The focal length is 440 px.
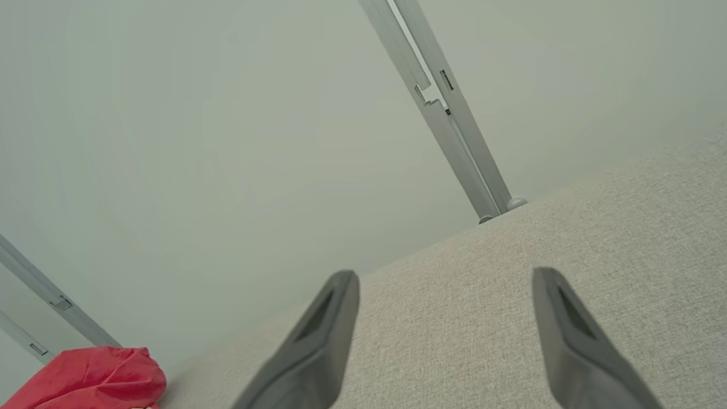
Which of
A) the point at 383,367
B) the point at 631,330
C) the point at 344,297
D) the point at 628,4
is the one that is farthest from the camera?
the point at 628,4

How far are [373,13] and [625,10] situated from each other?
0.36 meters

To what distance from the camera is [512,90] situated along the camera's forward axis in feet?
2.15

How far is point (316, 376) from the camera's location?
0.08 meters

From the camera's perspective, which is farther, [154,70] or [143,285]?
[143,285]

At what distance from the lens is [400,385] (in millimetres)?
306

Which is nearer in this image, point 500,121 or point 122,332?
point 500,121

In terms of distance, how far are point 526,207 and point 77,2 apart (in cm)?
76.9

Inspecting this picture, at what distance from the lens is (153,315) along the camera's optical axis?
994 mm

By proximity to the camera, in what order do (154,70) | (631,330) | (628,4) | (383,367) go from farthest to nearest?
(154,70)
(628,4)
(383,367)
(631,330)

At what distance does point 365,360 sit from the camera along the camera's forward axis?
1.175 ft

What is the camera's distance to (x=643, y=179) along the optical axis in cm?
36.4

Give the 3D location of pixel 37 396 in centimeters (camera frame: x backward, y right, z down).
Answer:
(-47.6, -33.7, 19.9)

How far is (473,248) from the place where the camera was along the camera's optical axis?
0.42m

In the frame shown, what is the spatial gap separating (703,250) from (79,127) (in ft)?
3.13

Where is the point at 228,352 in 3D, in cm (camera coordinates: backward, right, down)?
(-55.1, -16.6, 18.3)

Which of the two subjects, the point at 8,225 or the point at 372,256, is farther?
the point at 8,225

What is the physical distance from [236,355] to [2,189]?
736 millimetres

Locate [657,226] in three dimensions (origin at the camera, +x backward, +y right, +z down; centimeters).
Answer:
(-29.5, 21.7, 1.5)

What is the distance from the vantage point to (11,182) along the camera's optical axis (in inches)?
37.00

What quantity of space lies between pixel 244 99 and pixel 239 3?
0.14 metres

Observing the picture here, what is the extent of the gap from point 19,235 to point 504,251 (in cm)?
103.3

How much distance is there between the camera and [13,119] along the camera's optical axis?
2.898 feet
